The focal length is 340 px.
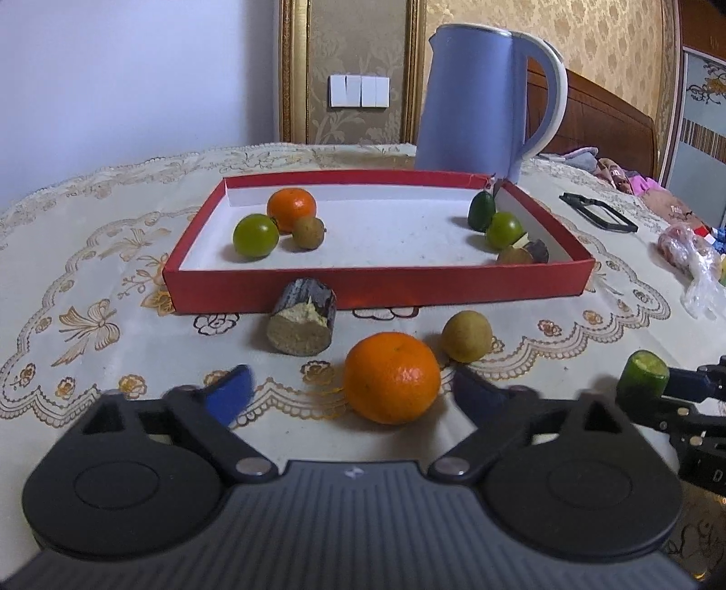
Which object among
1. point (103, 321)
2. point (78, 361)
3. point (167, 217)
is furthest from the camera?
point (167, 217)

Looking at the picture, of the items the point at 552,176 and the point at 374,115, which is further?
the point at 374,115

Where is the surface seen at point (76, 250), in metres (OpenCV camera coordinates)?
(-0.301, -0.040, 0.276)

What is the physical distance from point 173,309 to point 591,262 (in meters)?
0.315

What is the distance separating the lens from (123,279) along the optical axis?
0.769 ft

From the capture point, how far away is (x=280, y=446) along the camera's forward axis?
0.453 ft

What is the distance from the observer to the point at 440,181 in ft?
1.205

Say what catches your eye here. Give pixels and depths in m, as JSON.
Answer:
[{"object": "red tray", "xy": [377, 287], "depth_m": 0.207}, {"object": "small brownish fruit", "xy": [466, 336], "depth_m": 0.170}, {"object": "tablecloth", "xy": [91, 282], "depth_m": 0.230}, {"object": "dark cut stub", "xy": [302, 323], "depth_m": 0.169}]

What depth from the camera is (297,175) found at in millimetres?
347

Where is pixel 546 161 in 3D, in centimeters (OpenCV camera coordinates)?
(47.5, -30.7, 69.0)

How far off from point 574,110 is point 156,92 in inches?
60.91

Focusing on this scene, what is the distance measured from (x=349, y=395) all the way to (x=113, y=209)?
0.415 m

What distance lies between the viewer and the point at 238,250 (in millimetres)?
251

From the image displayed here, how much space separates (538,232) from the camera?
0.301 meters

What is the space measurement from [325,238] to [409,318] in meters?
0.116

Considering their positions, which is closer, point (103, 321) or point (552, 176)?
point (103, 321)

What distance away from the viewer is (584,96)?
107.6 centimetres

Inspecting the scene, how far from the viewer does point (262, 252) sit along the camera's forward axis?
253mm
